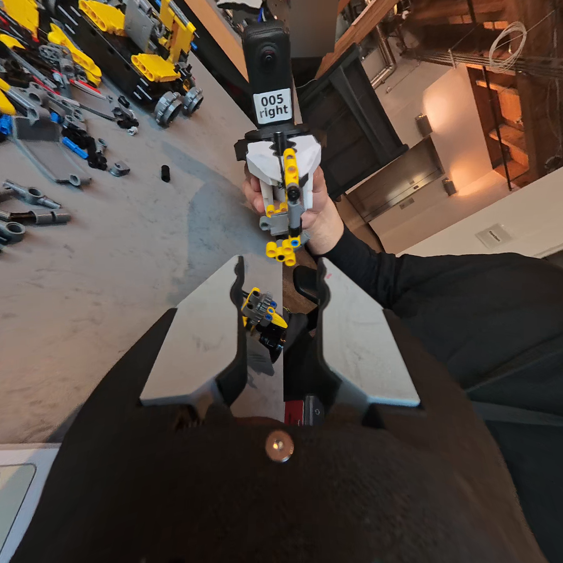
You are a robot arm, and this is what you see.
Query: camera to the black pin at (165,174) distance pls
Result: 232 millimeters.
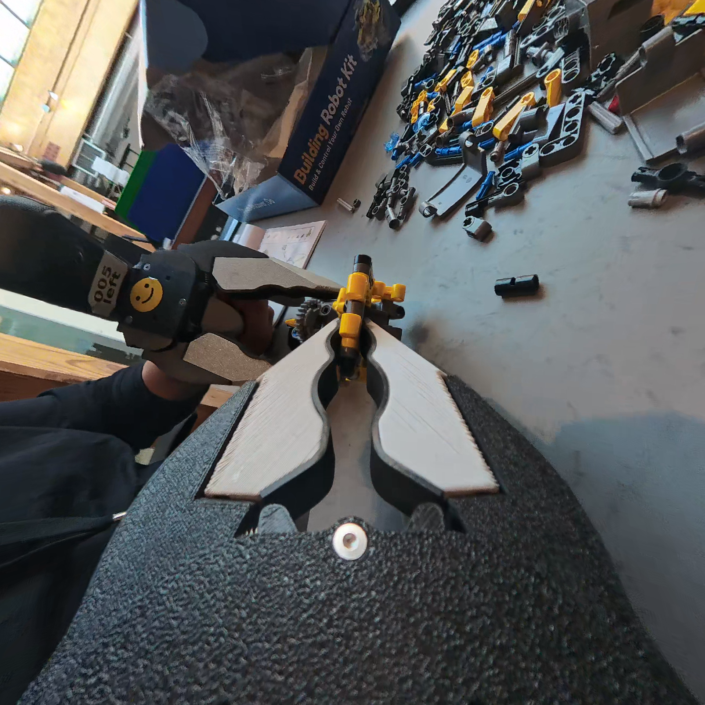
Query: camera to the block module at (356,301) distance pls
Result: 125 millimeters.
